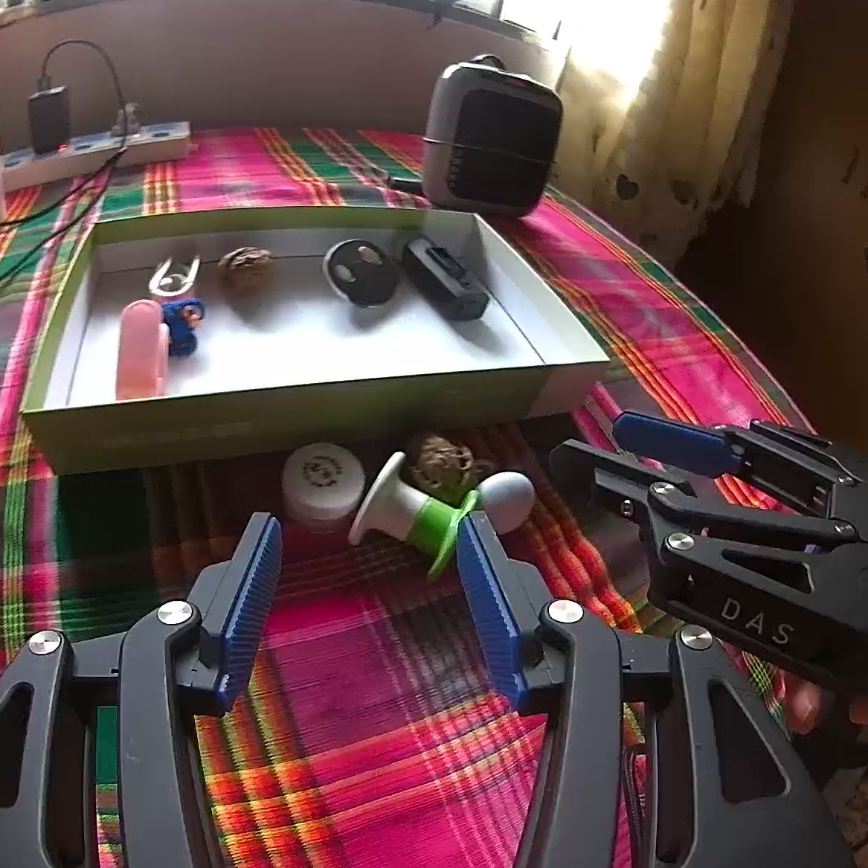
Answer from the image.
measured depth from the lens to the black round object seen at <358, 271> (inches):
9
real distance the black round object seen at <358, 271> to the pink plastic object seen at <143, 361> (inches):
5
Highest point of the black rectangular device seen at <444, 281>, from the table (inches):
1
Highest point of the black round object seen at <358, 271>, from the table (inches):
1
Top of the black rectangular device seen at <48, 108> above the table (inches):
3
